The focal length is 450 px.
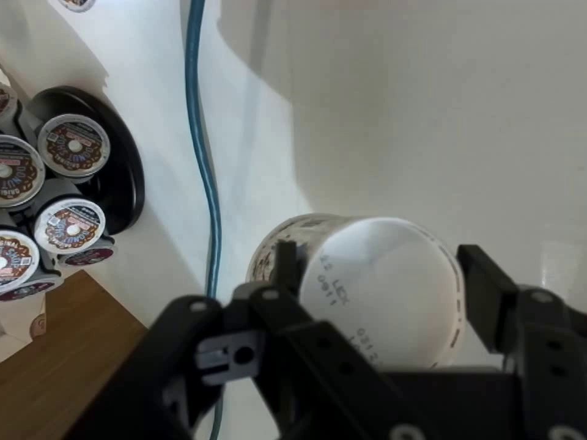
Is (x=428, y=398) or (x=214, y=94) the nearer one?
(x=428, y=398)

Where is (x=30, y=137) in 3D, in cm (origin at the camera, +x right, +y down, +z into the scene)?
(-18.8, -5.9, 32.0)

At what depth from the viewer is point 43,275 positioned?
33.5 cm

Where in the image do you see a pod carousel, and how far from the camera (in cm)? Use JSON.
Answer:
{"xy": [0, 171], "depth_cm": 28.9}

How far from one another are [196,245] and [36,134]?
162 millimetres

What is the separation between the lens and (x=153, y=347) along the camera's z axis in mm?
99

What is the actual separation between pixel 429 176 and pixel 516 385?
21.9 centimetres

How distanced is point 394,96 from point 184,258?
0.261 m

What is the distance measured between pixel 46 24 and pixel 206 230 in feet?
0.737

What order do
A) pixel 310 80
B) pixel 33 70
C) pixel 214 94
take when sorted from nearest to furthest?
pixel 310 80 < pixel 214 94 < pixel 33 70

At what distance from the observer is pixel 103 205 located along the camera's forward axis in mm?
415

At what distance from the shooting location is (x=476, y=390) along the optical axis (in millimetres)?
90

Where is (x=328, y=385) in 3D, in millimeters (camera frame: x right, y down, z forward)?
(6, 30, 82)

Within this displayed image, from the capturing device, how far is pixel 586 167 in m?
0.251

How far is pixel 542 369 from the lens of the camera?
87 millimetres

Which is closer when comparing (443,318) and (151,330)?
(151,330)

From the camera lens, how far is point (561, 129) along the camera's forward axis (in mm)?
249

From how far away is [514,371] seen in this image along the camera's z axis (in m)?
0.102
